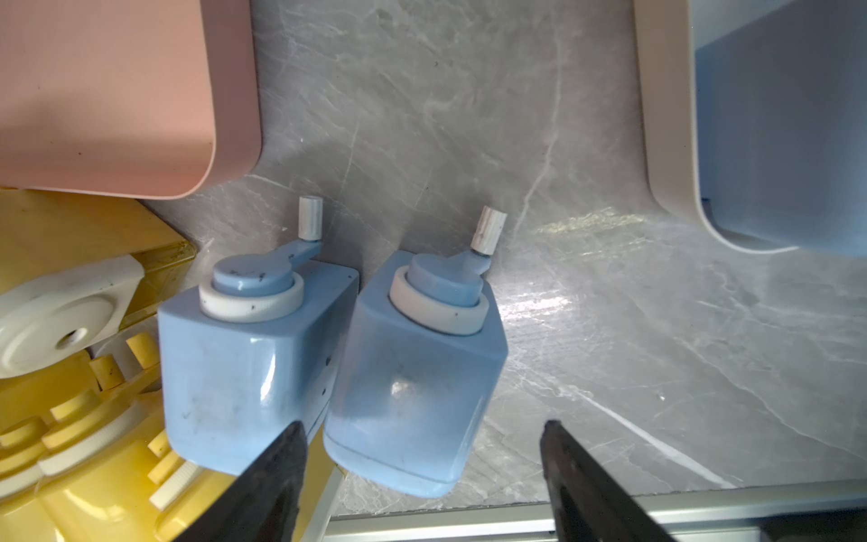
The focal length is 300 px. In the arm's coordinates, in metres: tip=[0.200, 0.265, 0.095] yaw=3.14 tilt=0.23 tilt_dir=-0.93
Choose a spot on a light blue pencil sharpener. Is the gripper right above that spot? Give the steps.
Light blue pencil sharpener: pixel (422, 360)
Spot straight below the gripper: (428, 426)
Offset right in the image ≈ -0.003 m
Offset up in the image ≈ 0.022 m
Image right, in the arm's axes = (cos(yaw), sin(yaw)) = (cos(3.14), sin(3.14)) = (-1.000, 0.002)
Image up, in the arm's axes = (-sin(yaw), cos(yaw)) = (-0.002, -1.000)
Move = offset right × image right + offset up × image up = -0.003 × (-1.000, 0.002) + 0.022 × (-0.002, -1.000) = (0.003, -0.022) m
Target = tip + move = (0.200, 0.265) + (0.003, -0.022) = (0.203, 0.243) m
Distance to move = √(0.003² + (-0.022)²) = 0.022 m
Lined up (within 0.02 m)? 0.022 ≥ 0.02, so no
